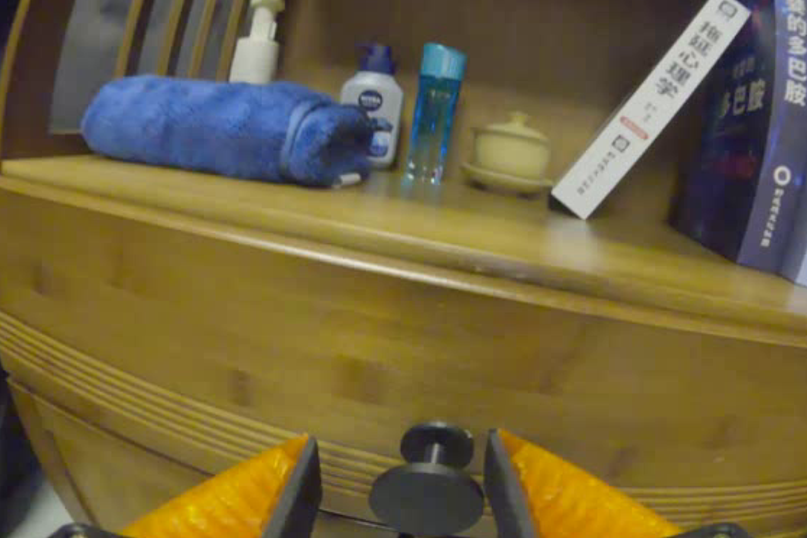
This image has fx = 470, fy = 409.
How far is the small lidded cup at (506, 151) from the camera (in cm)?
39.9
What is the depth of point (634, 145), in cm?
29.8
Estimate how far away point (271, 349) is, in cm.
16.5
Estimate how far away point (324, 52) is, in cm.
47.3
